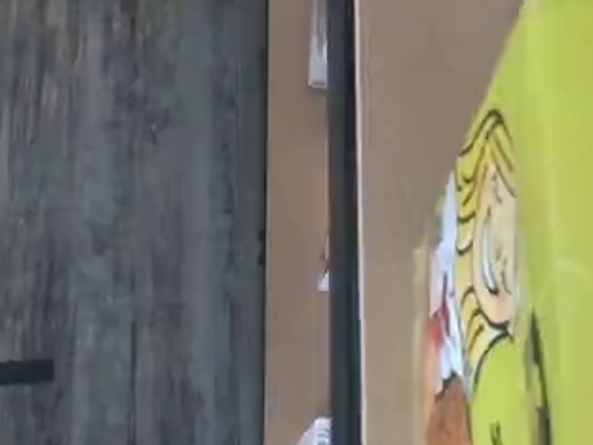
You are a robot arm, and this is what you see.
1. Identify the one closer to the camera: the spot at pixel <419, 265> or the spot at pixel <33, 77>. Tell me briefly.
That would be the spot at pixel <419, 265>.
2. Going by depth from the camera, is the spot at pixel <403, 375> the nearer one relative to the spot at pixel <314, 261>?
yes
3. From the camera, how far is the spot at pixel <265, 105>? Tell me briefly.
It's roughly 1.084 m from the lens.
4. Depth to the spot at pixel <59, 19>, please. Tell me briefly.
The depth is 1.092 m.
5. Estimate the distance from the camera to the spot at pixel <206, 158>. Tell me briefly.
1.066 m from the camera.
